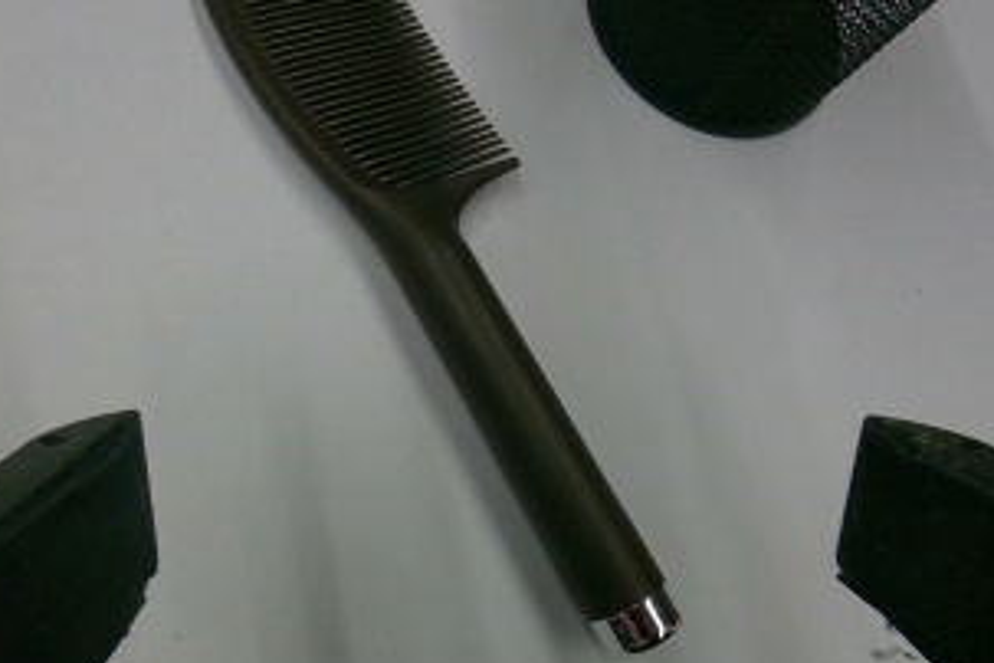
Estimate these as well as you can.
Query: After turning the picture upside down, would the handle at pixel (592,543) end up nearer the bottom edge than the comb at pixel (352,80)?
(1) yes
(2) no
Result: 2
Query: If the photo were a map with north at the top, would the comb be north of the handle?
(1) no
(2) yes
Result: 2
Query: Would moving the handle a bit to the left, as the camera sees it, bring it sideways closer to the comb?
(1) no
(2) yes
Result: 2
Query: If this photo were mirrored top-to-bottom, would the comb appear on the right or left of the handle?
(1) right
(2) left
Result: 2
